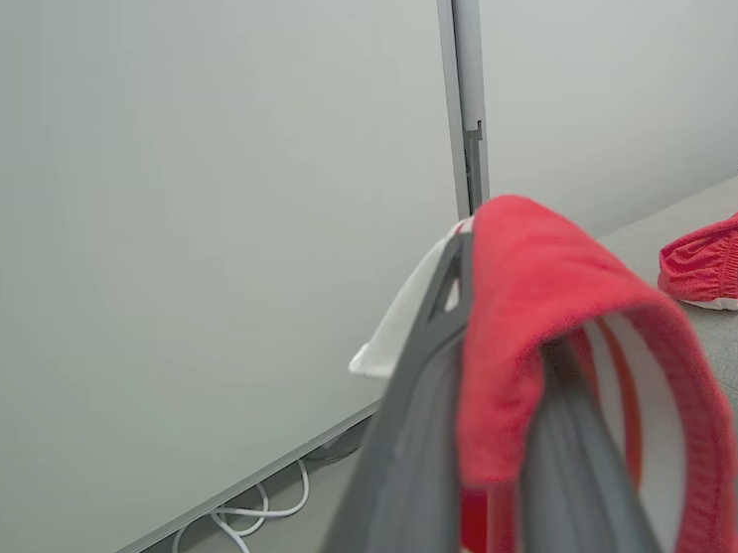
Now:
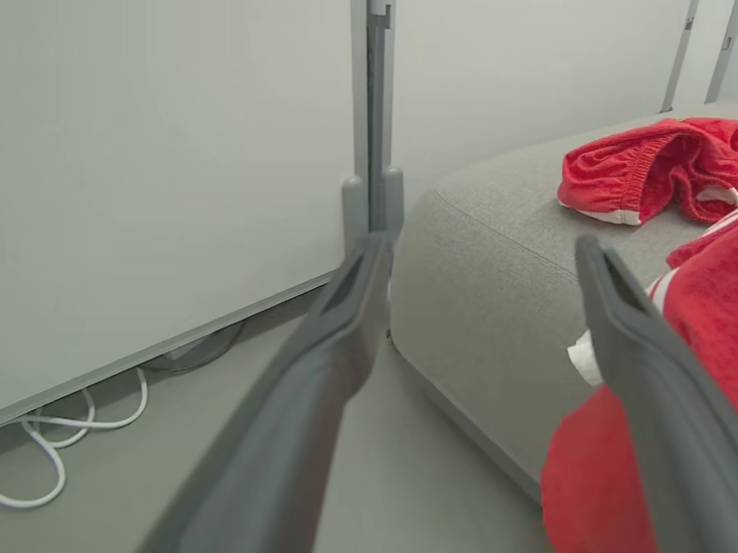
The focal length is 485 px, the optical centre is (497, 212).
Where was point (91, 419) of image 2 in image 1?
[266, 509]
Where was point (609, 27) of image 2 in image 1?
[678, 93]
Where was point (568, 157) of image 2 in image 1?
[663, 252]
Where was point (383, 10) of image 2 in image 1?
[476, 125]
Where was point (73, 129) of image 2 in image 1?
[251, 268]
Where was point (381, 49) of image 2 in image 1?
[477, 157]
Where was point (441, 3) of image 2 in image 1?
[523, 109]
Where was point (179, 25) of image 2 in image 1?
[322, 173]
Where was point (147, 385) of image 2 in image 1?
[307, 475]
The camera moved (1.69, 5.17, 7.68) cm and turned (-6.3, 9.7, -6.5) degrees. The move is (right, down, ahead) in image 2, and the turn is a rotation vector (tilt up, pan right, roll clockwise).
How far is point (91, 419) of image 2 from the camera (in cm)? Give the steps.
Same point in image 1: (266, 509)
Lens distortion: too large to triangulate
Estimated depth ≈ 60.6 cm
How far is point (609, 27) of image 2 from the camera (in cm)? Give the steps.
Same point in image 1: (678, 93)
Lens distortion: small
Corrected for the turn = (678, 93) rotated by (6.3, -9.7, 6.5) degrees = (608, 59)
Shift in y = 59 - 27 = 32 px
Pixels from centre = 59 - 212 = -153 px
Depth = (focal length * move down - pixels from centre * move ahead) / shift = (485 * 5.17 - (-153) * 7.68) / 32 = (2507.45 - (-1175.04)) / 32 = 3682.49 / 32 = 115.1 cm
